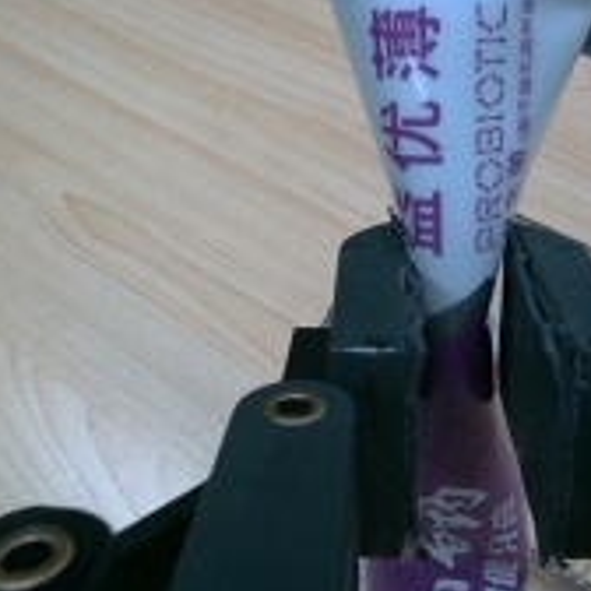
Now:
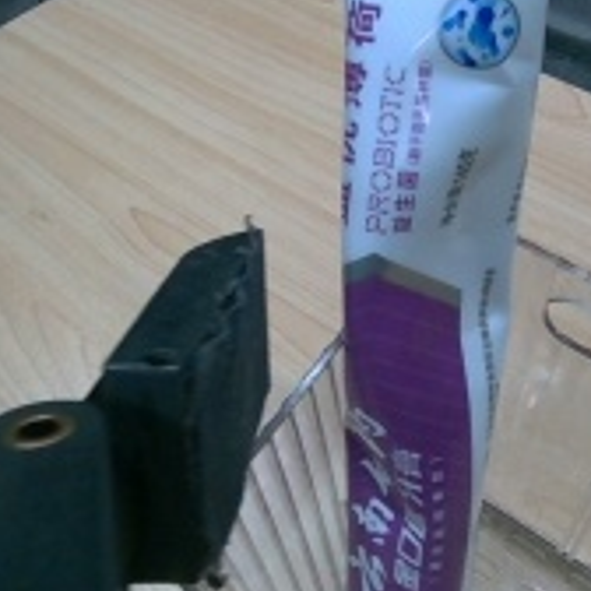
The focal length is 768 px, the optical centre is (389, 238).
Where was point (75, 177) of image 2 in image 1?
[0, 161]
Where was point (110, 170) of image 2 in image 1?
[41, 152]
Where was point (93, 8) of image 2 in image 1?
out of view
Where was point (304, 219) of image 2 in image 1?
[262, 201]
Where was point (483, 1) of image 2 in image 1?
moved
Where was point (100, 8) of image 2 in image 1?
out of view
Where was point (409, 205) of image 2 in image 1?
moved
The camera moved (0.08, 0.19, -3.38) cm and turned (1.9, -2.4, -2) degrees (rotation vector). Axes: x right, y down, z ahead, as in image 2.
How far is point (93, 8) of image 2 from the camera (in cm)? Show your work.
Match in image 1: out of view, so can't triangulate
Depth by eye ≈ 41.8 cm
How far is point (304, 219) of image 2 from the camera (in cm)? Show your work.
Match in image 1: (262, 201)
Lens distortion: small
With the camera's turn undone = (262, 201) rotated by (-1.9, 2.4, 2) degrees = (296, 223)
Shift in x = 296 - 304 = -8 px, too small to triangulate
Depth by eye ≈ 31.5 cm
